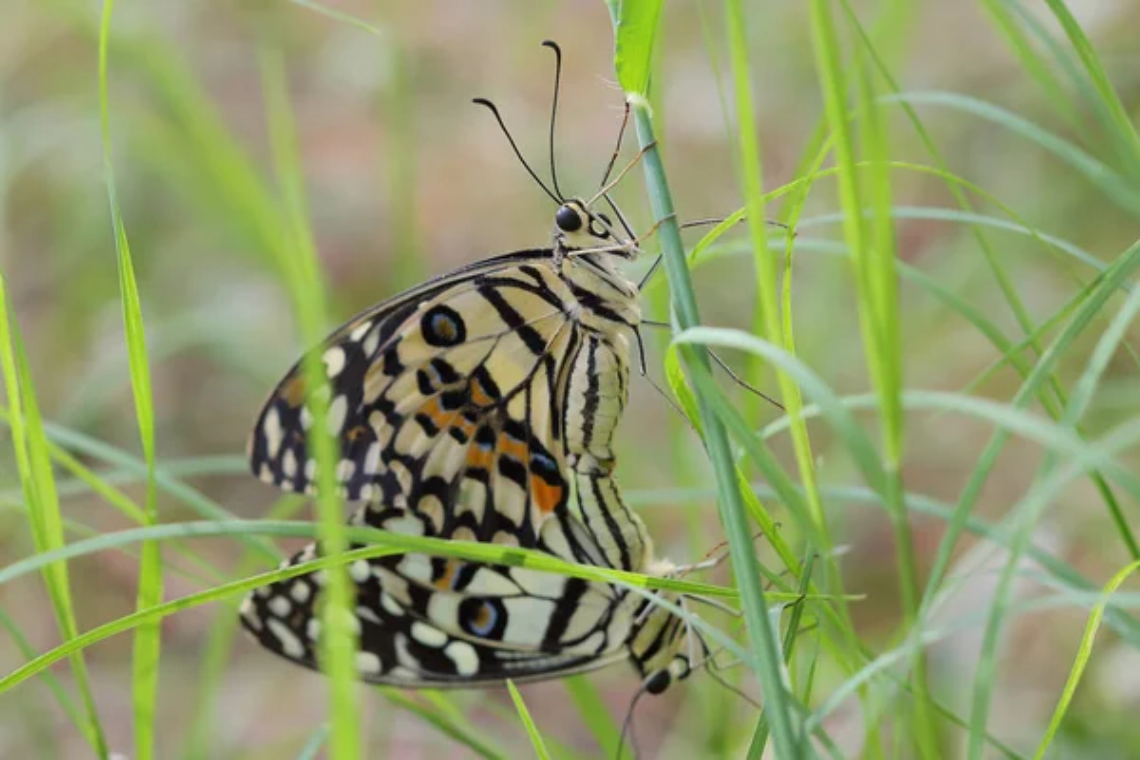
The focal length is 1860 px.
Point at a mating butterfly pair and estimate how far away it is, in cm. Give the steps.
Location: (481, 472)
Edges: (453, 683), (555, 50)
Span in the image = √((555 − 453)² + (683 − 50)²) = 641 px
Real span ≈ 6.6 cm
Distance from the camera = focal length × real span / span in the image = 1860 × 6.6 / 641 = 19.2 cm
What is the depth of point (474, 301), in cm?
18.8
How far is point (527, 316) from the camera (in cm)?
19.0
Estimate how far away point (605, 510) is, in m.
0.182
